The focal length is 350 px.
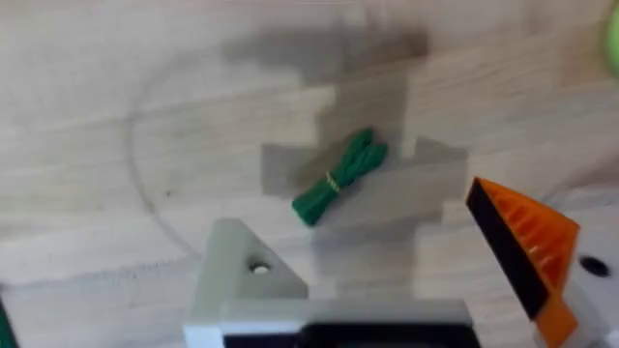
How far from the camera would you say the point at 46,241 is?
0.34 meters

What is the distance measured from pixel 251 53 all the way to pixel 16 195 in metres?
0.26

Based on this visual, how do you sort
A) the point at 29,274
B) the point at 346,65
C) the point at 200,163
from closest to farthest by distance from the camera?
1. the point at 346,65
2. the point at 200,163
3. the point at 29,274

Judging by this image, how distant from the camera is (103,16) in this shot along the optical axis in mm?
289

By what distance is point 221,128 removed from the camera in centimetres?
31.2

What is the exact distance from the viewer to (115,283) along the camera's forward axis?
0.35 meters

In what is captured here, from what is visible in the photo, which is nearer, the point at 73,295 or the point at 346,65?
the point at 346,65

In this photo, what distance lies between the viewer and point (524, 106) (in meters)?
0.30

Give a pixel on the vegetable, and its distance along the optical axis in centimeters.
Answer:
(339,176), 30.0 centimeters

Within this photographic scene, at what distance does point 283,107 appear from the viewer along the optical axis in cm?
30.7

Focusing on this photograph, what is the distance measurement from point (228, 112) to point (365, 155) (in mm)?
124

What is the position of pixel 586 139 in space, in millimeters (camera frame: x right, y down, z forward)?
(246, -33, 309)

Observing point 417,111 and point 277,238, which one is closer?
point 417,111

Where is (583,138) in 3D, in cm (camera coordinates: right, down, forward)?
(24.3, -3.4, 30.9)

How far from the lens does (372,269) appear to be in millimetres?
344

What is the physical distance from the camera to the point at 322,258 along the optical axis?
34.2cm

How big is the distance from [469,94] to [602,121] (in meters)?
0.12

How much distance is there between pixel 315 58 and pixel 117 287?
0.29 metres
